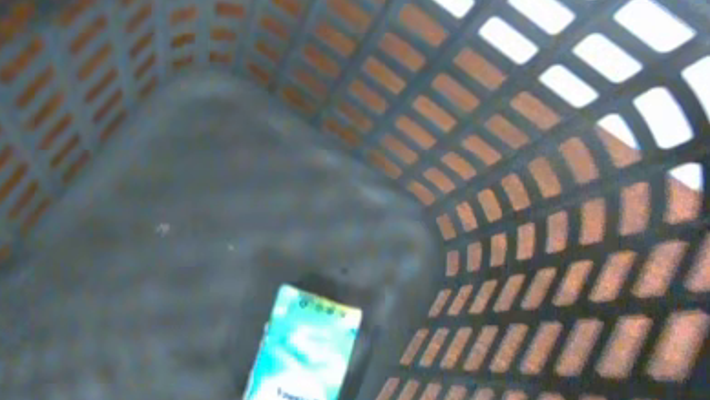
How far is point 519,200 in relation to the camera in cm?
34.3

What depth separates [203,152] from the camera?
1.284ft

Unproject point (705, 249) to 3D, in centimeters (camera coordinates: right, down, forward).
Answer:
(11.8, 1.7, 21.9)

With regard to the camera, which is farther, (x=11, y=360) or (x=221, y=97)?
(x=221, y=97)

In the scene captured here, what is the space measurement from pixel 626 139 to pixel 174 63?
0.891 ft

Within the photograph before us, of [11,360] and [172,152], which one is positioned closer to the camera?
[11,360]

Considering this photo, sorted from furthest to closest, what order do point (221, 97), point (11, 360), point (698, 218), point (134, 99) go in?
point (221, 97)
point (134, 99)
point (11, 360)
point (698, 218)

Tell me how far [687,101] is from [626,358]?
0.360 ft

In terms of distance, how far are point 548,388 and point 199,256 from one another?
0.733 feet

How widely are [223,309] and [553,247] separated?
19.5 cm

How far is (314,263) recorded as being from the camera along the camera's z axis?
39.3 centimetres

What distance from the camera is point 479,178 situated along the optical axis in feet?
1.239

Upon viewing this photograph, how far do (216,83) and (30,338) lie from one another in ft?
0.678

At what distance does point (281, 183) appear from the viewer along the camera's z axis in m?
0.402

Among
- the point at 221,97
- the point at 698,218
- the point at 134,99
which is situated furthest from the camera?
the point at 221,97

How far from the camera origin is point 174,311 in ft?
1.167

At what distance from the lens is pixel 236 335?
0.364 m

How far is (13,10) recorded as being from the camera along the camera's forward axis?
0.235 meters

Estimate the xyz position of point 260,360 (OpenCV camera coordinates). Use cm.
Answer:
(-5.6, 9.4, 33.9)

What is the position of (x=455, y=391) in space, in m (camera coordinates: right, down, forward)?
(0.048, 0.093, 0.289)

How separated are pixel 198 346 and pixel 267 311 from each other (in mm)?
49

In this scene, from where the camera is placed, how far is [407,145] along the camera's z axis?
40.1 centimetres
